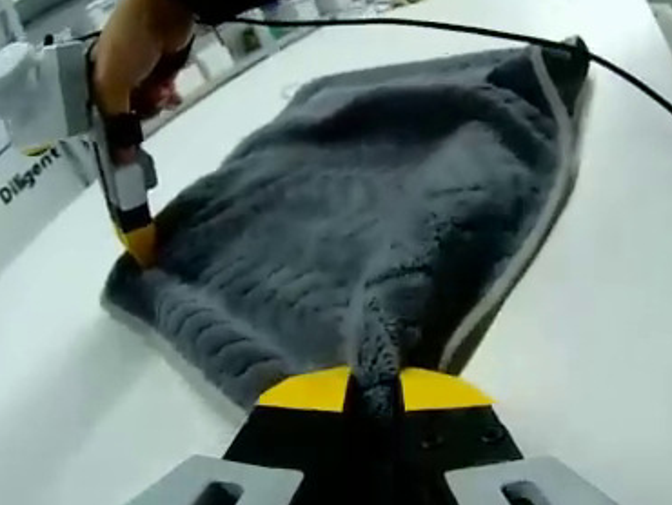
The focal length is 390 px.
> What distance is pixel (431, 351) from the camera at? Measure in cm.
Approx. 12.6 centimetres.
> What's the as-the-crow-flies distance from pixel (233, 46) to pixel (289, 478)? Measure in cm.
Approx. 319.8 centimetres.
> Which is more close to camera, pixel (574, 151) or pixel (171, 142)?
Pixel (574, 151).
